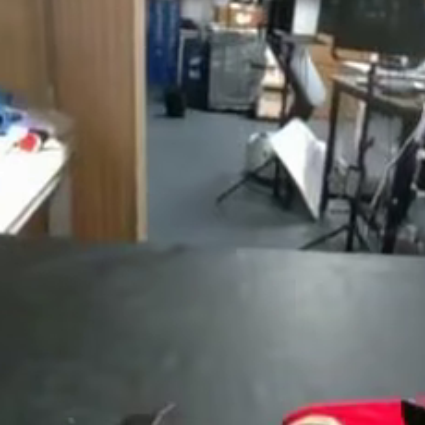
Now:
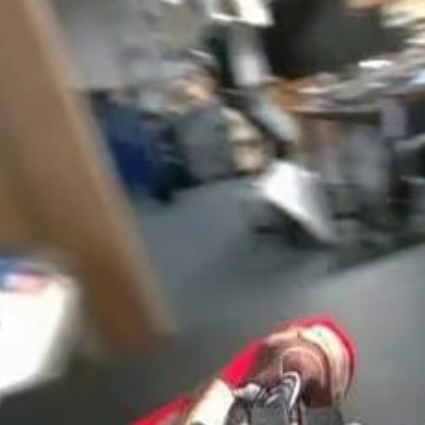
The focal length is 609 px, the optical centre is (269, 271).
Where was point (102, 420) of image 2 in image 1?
[65, 300]
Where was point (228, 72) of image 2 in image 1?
[287, 15]
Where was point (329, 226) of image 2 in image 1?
[316, 199]
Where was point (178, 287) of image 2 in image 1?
[156, 201]
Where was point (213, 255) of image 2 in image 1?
[201, 184]
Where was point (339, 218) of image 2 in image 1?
[333, 197]
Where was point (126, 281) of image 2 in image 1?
[120, 176]
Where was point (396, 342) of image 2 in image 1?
[375, 336]
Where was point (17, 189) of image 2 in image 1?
[44, 42]
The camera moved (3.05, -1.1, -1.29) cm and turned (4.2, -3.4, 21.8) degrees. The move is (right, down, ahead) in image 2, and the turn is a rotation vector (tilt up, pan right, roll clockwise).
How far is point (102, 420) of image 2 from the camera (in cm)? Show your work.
Match in image 1: (65, 300)
Lens distortion: small
Without the rotation = (65, 300) rotated by (-4.2, 3.4, -21.8) degrees = (135, 410)
Disparity in x = 135 − 102 = 33 px
Pixels from centre = 135 − 269 = -134 px
Depth = (focal length × move right − pixels from centre × move ahead) ÷ disparity = (609 × 3.05 − (-134) × (-1.29)) ÷ 33 = (1857.45 − 172.86) ÷ 33 = 1684.59 ÷ 33 = 51.0 cm
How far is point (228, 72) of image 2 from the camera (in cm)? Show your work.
Match in image 1: (287, 15)
Lens distortion: small
Without the rotation = (287, 15) rotated by (-4.2, 3.4, -21.8) degrees = (236, 70)
Disparity in x = 236 − 228 = 8 px, too small to triangulate
Depth ≈ 300.7 cm
